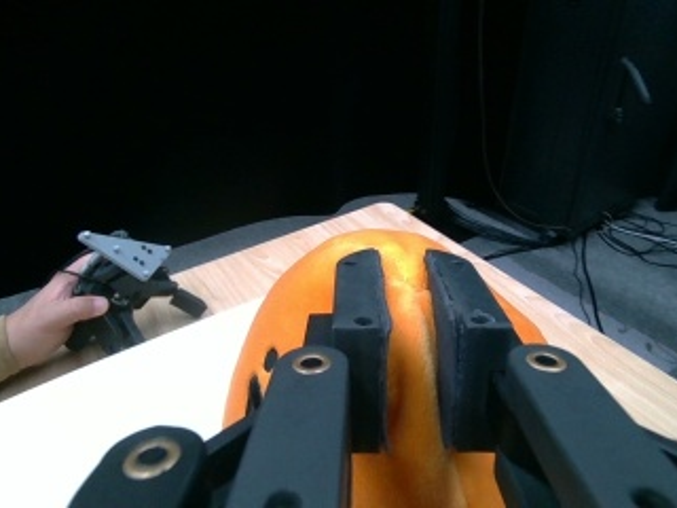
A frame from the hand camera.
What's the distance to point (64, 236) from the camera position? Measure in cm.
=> Approx. 137.5cm
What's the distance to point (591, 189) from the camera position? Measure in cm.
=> Approx. 161.6cm
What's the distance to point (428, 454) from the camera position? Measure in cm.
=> Approx. 8.5cm
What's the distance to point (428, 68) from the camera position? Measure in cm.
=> Approx. 155.6cm
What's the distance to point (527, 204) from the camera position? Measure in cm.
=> Approx. 170.1cm
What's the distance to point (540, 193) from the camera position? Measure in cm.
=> Approx. 164.3cm
